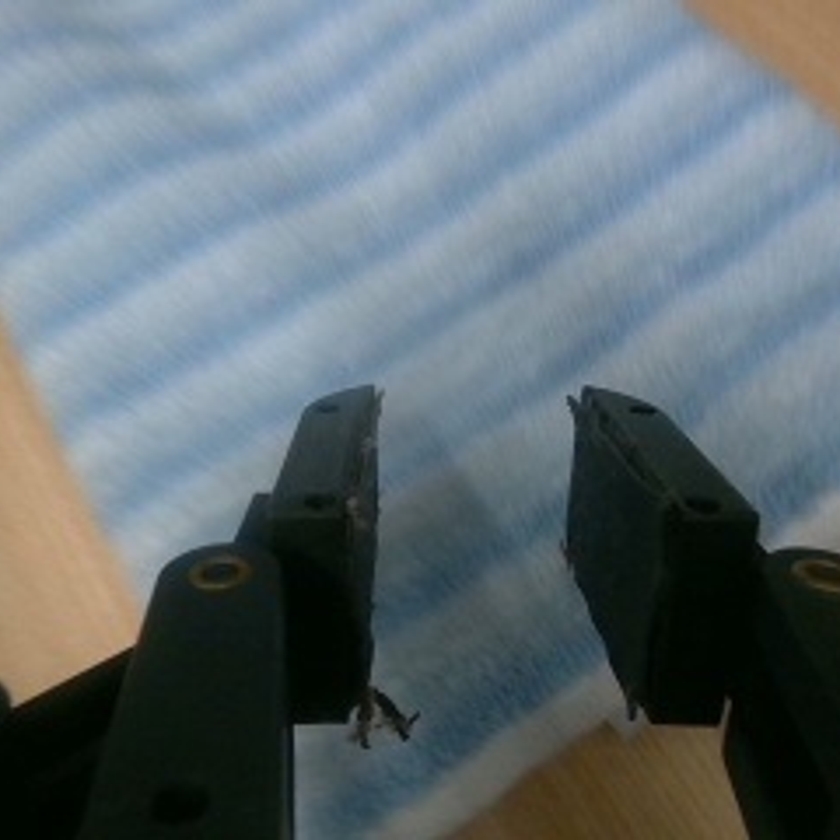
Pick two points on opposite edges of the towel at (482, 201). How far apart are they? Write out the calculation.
Actual span ≈ 16.9 cm
Endpoints: (74, 470), (723, 43)
Apparent span = √((723 − 74)² + (470 − 43)²) = 777 px
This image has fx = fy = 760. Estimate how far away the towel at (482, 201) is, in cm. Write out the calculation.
Depth = focal length × actual span / apparent span = 760 × 16.9 / 777 = 16.5 cm
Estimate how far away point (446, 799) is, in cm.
10.5
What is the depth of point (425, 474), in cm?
13.4
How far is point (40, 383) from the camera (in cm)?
15.8
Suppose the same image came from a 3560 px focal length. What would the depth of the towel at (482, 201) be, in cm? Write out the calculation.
Depth = focal length × actual span / apparent span = 3560 × 16.9 / 777 = 77.4 cm
